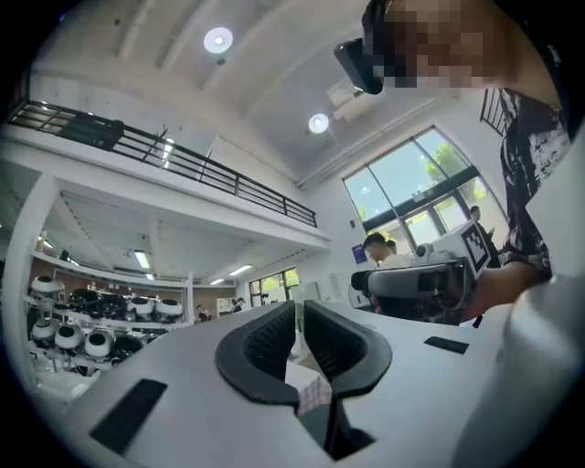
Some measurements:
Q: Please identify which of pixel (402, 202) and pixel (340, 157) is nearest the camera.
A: pixel (402, 202)
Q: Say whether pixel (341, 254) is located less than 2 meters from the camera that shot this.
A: no
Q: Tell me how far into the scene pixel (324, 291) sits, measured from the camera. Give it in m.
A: 3.65 meters
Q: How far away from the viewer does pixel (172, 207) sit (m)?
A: 1.35 meters
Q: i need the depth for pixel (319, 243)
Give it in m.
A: 3.75 meters
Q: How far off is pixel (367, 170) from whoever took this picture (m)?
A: 4.00 meters
